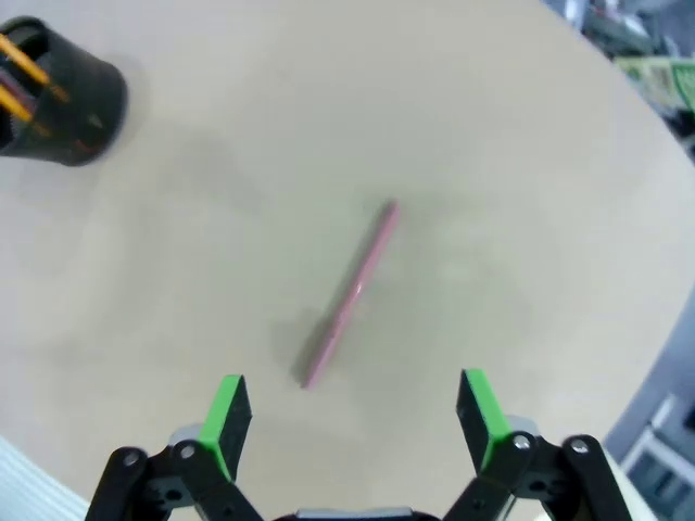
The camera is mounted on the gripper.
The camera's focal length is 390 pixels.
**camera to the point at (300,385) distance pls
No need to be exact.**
About 27 centimetres.

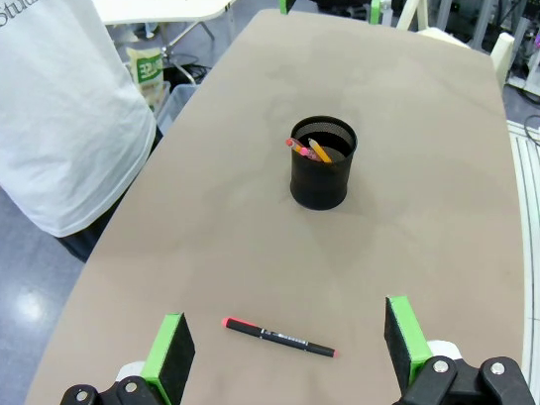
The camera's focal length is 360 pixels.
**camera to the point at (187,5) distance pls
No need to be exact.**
About 91 centimetres.

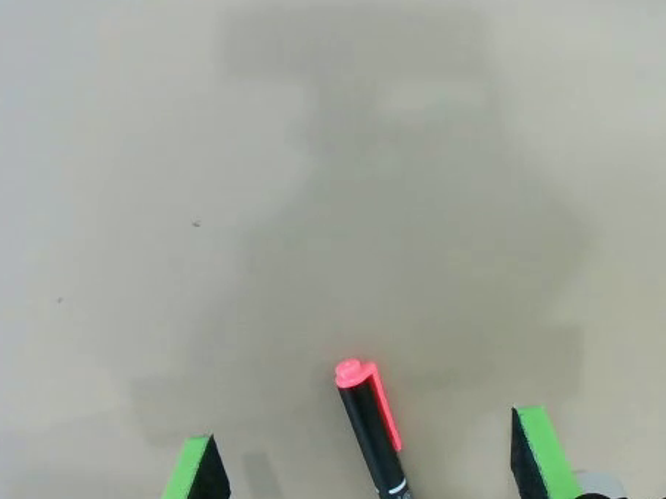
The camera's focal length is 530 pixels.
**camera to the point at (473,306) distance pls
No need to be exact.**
About 17 centimetres.

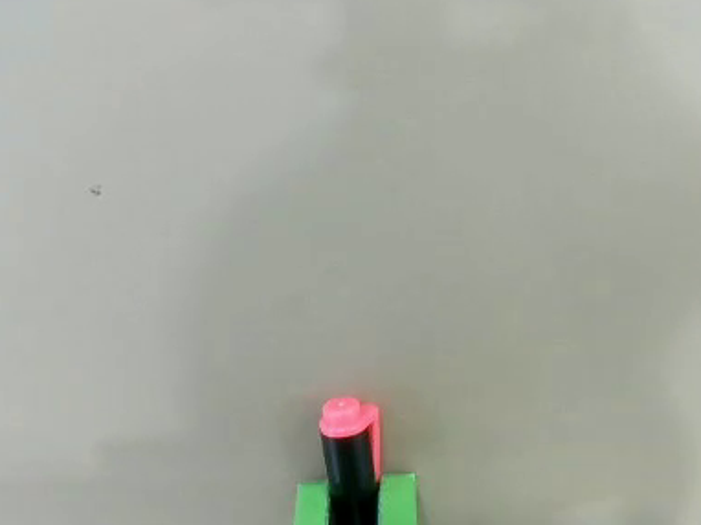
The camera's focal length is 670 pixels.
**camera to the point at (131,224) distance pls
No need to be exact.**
About 14 centimetres.

